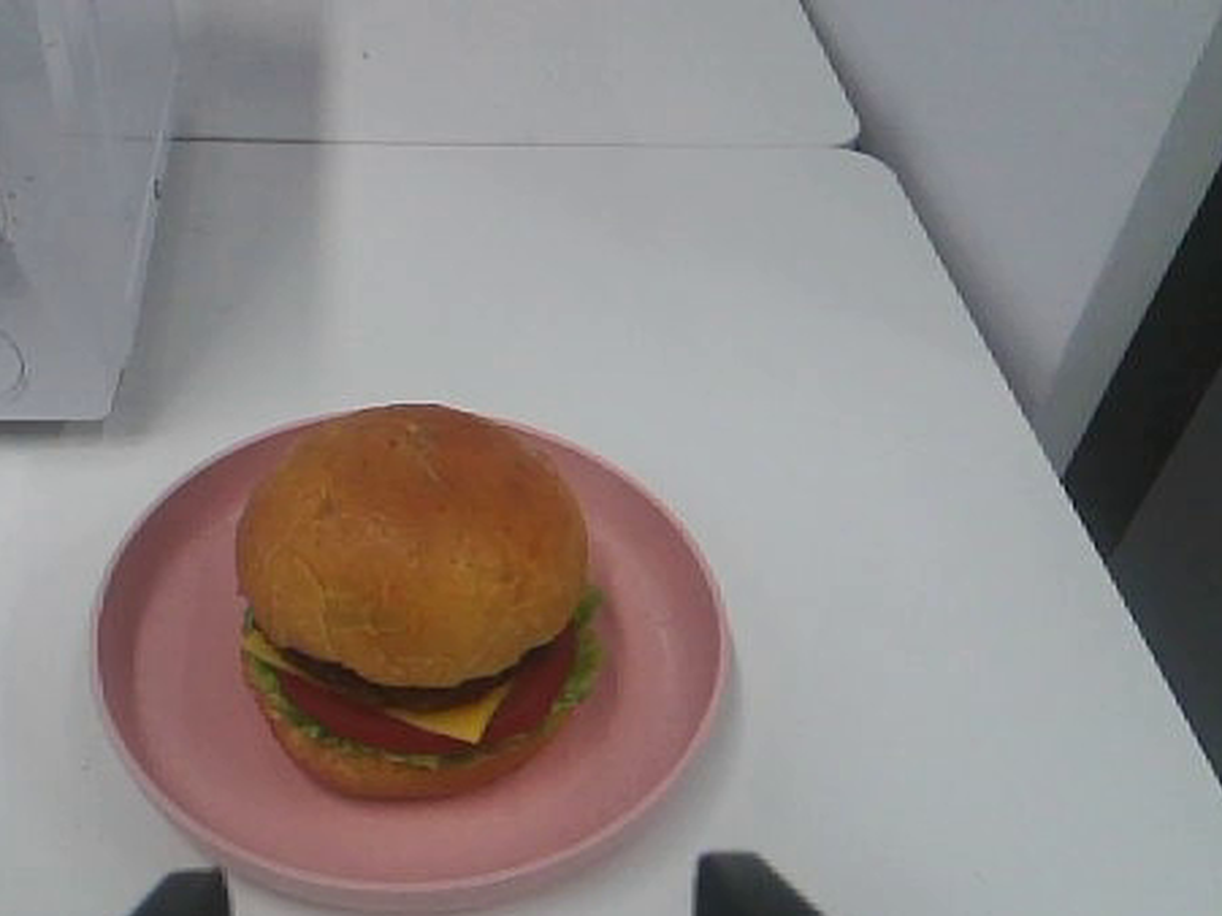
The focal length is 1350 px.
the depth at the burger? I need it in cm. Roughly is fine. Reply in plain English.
36 cm.

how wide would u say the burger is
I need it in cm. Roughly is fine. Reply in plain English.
About 10 cm, judging by the image.

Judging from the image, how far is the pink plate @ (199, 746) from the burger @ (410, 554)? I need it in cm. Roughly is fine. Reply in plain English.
Straight line: 11 cm.

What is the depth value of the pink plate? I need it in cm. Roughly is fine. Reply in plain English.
42 cm from the camera.

